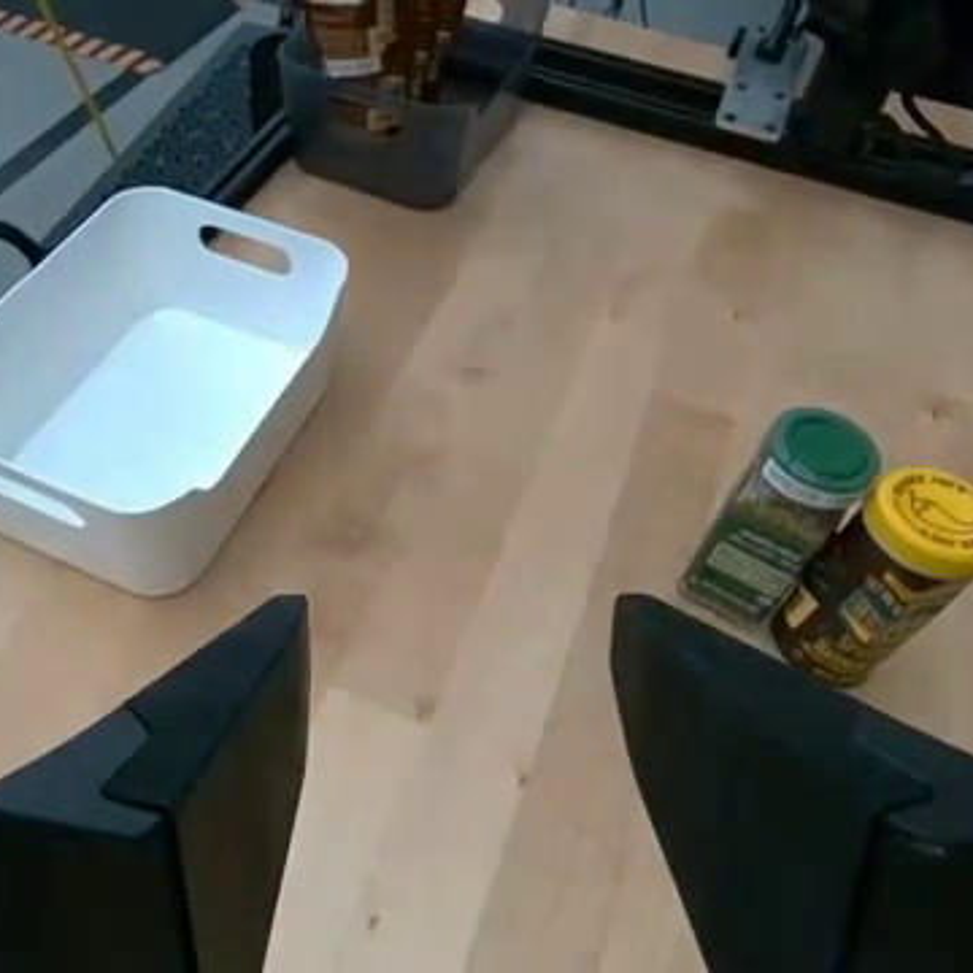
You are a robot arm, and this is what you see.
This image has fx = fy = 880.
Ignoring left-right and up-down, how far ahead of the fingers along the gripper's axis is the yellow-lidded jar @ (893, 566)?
214 mm.
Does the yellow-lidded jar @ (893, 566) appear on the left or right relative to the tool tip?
Right.
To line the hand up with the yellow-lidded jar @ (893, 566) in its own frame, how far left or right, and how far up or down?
191 mm right, 86 mm down.
